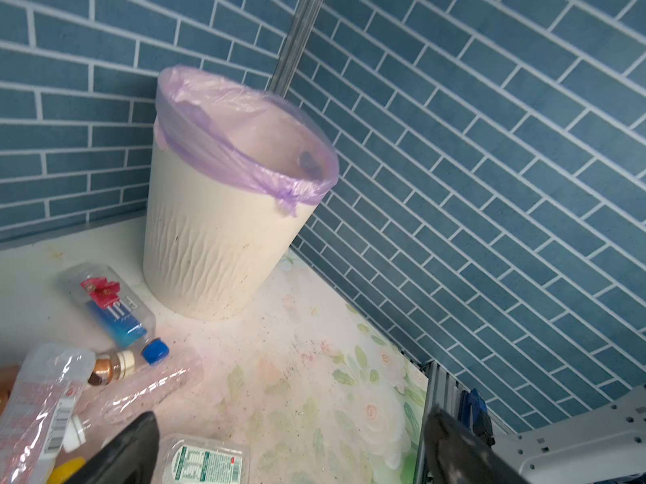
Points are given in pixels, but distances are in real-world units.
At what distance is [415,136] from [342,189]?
0.198 metres

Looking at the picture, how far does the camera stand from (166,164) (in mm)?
316

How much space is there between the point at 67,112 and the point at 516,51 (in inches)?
28.44

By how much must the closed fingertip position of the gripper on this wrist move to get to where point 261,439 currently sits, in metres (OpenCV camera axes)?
(-0.081, 0.220, 0.291)

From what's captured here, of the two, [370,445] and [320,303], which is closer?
[370,445]

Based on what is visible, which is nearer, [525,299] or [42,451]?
[42,451]

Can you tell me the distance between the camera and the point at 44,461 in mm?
200

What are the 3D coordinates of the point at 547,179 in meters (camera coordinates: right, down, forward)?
(0.408, -0.104, 0.568)

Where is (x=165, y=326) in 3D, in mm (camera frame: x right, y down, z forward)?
(-264, 131, 415)

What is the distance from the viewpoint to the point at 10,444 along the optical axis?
0.604ft

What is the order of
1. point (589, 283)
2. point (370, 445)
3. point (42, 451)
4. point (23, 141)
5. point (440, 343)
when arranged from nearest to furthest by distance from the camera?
point (42, 451) < point (23, 141) < point (370, 445) < point (589, 283) < point (440, 343)

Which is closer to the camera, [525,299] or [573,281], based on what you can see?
[573,281]

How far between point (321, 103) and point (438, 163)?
0.304 meters

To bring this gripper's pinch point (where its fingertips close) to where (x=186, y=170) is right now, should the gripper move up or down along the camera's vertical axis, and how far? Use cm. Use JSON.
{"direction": "up", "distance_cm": 13.4}

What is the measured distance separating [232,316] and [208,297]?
9.7 centimetres

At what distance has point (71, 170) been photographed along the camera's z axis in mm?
403

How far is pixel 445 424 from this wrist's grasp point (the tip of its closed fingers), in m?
0.049

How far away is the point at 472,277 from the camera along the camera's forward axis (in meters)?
0.667

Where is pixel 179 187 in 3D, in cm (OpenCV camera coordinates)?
(-17.7, -6.2, 31.7)

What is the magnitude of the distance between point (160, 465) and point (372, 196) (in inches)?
24.79

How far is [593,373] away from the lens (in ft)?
2.056

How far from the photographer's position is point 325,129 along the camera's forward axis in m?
0.704

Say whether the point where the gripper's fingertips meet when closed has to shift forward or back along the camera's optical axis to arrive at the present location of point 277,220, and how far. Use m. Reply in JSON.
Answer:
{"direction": "forward", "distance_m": 0.262}

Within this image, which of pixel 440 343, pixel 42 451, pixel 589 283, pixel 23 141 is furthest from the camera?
pixel 440 343

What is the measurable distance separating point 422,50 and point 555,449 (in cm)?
63.6

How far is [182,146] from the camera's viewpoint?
29.0 centimetres

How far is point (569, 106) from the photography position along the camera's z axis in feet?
1.743
